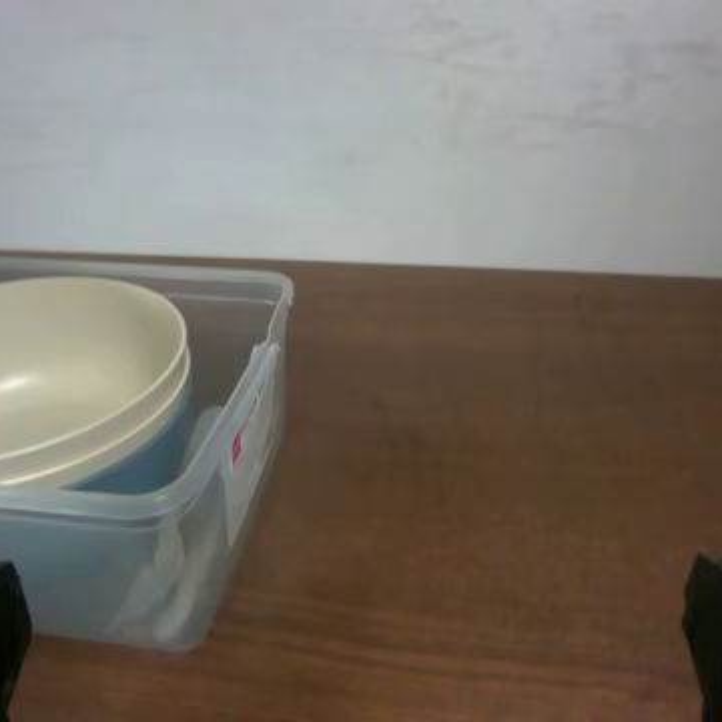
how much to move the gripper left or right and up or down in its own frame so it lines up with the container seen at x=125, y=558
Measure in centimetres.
7.8 centimetres to the left, then 9.2 centimetres down
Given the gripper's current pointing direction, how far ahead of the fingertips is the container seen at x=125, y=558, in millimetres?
111 millimetres
